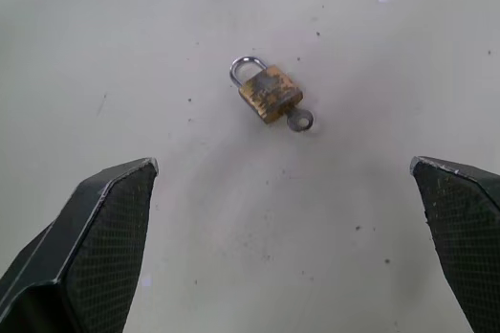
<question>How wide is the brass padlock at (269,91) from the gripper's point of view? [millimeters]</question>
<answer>Roughly 23 millimeters.</answer>
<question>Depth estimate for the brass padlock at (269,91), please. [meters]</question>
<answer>Somewhere near 0.179 meters.</answer>
